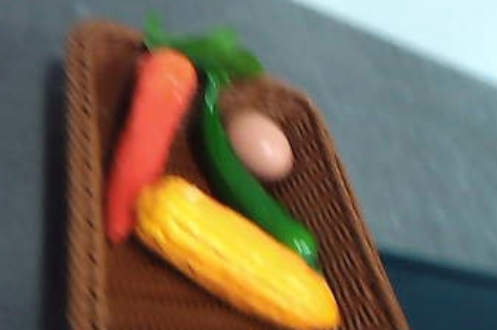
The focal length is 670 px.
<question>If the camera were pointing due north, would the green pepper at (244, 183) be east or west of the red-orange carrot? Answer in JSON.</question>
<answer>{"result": "east"}</answer>
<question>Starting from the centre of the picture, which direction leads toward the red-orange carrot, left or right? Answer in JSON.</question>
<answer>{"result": "left"}</answer>
